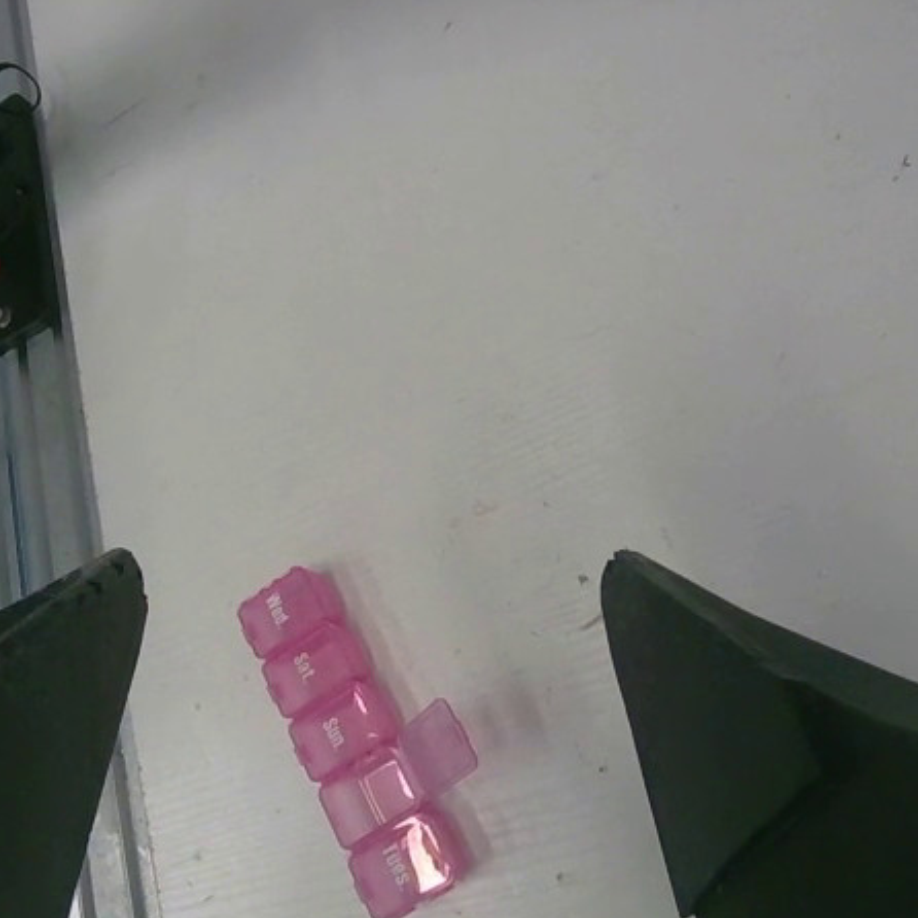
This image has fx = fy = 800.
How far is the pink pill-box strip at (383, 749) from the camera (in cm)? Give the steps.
Actual size ≈ 13.9 cm
Endpoints: (303, 569), (446, 890)
Size in the image = √((446 - 303)² + (890 - 569)²) = 351 px
Depth = focal length · actual size / size in the image = 800 · 13.9 / 351 = 31.7 cm
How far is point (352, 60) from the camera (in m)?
0.448
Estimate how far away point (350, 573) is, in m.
0.366
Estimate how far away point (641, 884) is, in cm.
28.7
